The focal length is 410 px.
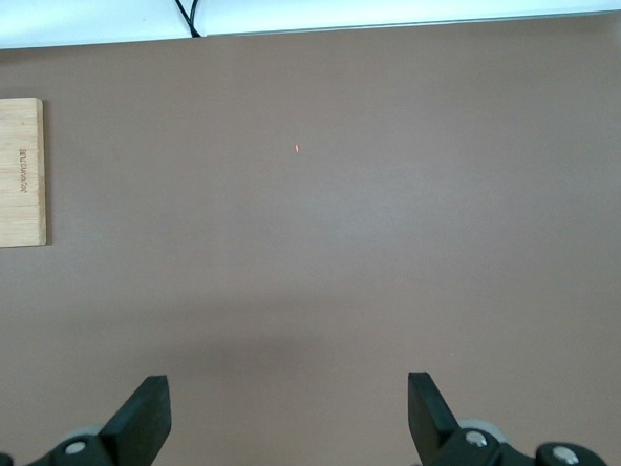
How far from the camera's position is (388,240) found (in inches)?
25.61

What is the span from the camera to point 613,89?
0.648 m

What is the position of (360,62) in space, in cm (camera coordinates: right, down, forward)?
(8.2, -27.8, 66.0)

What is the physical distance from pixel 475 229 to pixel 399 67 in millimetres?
290

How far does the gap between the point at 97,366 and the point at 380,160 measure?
0.566m

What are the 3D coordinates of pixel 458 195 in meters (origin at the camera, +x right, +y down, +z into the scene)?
(0.239, -0.060, 0.650)

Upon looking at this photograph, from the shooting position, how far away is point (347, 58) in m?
0.660

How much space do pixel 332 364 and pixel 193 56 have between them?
0.550 m

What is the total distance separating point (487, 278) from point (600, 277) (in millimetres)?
183

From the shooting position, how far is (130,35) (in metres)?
0.669

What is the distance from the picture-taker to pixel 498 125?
65.1 cm

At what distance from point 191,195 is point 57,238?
23.1cm

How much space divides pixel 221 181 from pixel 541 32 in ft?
1.894

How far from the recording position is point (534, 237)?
25.39 inches

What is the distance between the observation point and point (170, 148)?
0.663 m

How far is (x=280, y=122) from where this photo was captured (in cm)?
66.0

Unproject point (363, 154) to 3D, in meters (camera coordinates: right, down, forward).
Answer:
(0.086, -0.126, 0.655)

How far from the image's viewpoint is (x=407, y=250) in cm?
64.9
